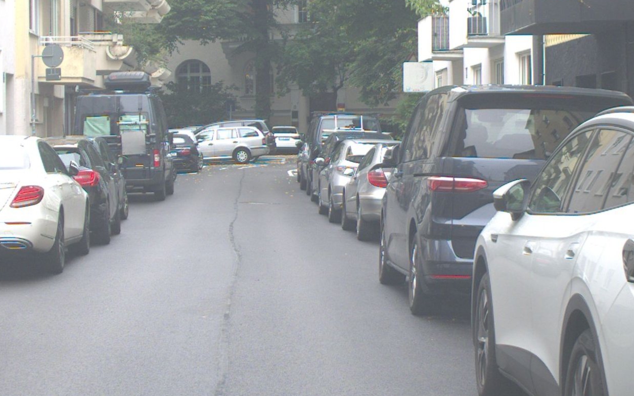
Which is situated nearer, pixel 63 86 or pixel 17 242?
pixel 17 242

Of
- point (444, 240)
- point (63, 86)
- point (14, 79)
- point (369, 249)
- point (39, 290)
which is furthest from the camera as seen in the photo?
point (63, 86)

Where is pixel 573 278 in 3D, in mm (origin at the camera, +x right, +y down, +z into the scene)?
(1075, 334, 7384)

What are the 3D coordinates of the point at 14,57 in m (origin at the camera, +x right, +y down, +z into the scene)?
(-7.23, -3.34, 41.62)

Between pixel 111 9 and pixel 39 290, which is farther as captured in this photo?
pixel 111 9

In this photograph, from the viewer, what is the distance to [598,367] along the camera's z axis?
671cm

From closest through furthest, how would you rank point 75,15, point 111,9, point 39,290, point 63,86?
point 39,290
point 63,86
point 75,15
point 111,9

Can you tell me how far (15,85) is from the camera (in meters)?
41.6

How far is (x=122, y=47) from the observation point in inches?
2166

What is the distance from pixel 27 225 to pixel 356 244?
785cm

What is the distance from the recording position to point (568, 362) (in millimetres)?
7388

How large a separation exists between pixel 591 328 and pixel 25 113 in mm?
37371

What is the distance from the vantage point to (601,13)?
951 inches

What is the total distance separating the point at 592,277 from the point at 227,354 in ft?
17.3

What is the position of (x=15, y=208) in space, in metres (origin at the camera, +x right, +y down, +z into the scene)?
(-3.02, 0.11, 17.52)

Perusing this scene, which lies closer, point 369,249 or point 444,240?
point 444,240

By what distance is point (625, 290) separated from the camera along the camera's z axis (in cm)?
647

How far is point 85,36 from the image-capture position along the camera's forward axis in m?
46.2

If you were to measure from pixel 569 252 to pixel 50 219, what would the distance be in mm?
10626

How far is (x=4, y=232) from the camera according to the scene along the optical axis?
57.2 feet

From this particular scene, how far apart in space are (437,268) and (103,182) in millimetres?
9792

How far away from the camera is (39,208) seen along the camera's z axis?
17.6 meters

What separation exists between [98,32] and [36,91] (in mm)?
11648
